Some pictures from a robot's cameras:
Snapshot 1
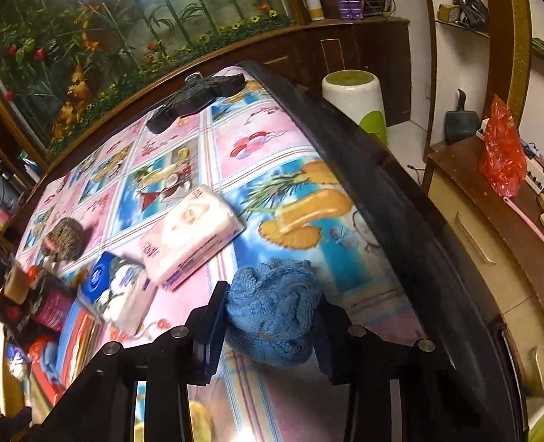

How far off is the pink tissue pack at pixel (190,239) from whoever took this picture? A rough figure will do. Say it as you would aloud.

Fifteen centimetres

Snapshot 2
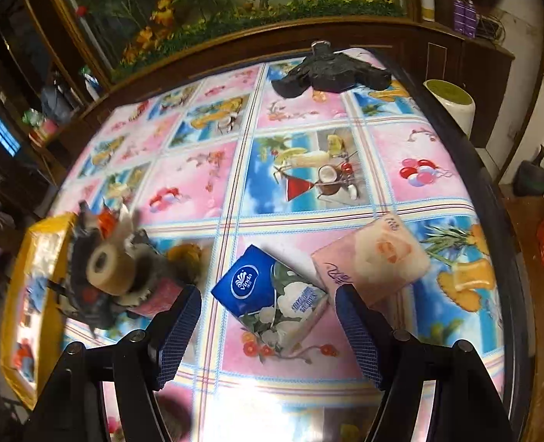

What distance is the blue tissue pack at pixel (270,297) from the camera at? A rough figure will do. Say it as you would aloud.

Sixteen centimetres

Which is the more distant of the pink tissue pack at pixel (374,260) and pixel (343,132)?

Pixel (343,132)

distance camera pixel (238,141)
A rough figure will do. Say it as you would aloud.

Thirty-one centimetres

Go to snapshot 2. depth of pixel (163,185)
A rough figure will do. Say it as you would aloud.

Thirty centimetres

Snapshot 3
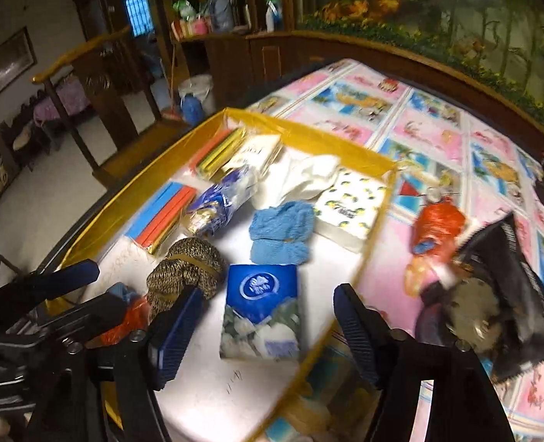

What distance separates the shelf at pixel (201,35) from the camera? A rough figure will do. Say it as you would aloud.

One hundred sixteen centimetres

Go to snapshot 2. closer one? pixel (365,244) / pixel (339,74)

Pixel (365,244)

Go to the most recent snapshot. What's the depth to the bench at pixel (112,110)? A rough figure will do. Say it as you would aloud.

Seventy-five centimetres

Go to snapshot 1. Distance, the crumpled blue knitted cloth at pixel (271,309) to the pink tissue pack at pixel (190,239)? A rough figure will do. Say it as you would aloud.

Eight centimetres

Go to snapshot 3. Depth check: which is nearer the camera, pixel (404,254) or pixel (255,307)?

Pixel (255,307)

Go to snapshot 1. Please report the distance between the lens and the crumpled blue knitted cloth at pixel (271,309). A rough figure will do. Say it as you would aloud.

Ten centimetres

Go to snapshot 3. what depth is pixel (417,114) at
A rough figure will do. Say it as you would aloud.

Thirty-four centimetres

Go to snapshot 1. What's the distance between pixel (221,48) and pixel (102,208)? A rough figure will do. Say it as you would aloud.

One hundred nine centimetres

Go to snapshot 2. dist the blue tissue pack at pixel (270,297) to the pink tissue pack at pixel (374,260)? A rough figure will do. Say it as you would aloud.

Eight centimetres

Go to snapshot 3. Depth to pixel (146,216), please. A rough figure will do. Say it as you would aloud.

Twenty centimetres

